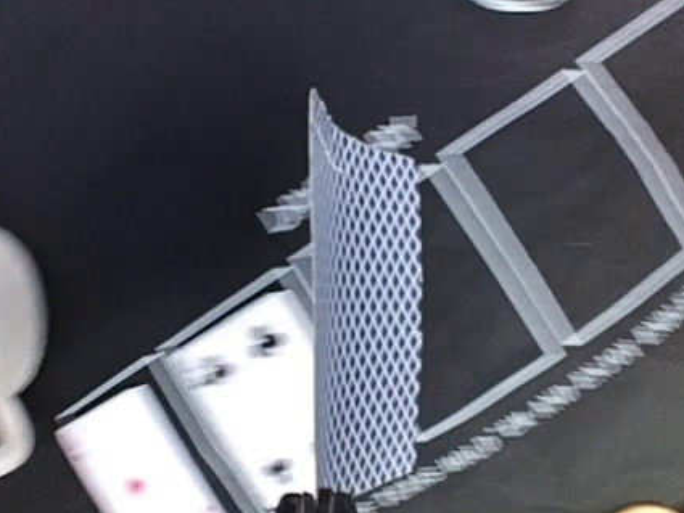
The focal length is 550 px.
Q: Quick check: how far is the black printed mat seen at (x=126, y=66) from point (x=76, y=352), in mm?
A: 149
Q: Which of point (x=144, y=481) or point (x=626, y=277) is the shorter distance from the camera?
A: point (x=626, y=277)
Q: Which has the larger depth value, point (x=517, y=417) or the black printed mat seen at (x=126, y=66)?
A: black printed mat seen at (x=126, y=66)
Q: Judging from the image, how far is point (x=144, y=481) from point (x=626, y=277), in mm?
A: 242
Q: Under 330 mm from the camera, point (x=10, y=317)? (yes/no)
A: Yes.
